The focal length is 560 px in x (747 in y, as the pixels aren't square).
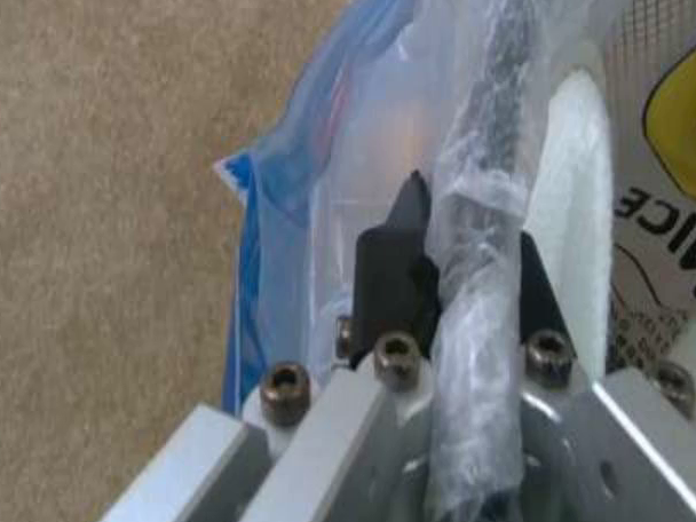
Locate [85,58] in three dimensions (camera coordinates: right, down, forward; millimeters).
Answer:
(-198, -115, 423)

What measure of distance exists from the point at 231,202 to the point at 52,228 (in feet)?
0.392

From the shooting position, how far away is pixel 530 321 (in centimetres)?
10.7

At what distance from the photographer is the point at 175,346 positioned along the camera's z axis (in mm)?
375

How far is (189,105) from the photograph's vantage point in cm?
42.3

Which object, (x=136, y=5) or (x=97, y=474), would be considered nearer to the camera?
(x=97, y=474)

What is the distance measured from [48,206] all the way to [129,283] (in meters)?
0.071

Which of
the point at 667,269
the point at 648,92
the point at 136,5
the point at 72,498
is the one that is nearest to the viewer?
the point at 648,92

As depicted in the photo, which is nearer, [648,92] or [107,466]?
[648,92]

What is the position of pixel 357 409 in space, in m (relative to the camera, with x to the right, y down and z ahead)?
(0.002, 0.017, 0.086)

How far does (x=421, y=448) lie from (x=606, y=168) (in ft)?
0.312

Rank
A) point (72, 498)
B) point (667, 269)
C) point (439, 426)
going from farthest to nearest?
point (72, 498), point (667, 269), point (439, 426)

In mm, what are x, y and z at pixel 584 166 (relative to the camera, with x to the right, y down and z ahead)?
(68, -20, 152)

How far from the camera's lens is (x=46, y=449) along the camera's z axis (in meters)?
0.350

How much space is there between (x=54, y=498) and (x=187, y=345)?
0.099m

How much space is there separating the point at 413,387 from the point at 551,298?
35 mm

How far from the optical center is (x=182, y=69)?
431 mm

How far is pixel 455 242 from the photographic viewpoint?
0.108 m

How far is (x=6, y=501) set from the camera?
34.0cm

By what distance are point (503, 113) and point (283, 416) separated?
6.2 centimetres

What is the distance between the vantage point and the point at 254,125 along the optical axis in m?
0.426

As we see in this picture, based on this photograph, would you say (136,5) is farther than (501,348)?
Yes

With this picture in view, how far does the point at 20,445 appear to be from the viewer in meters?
0.349
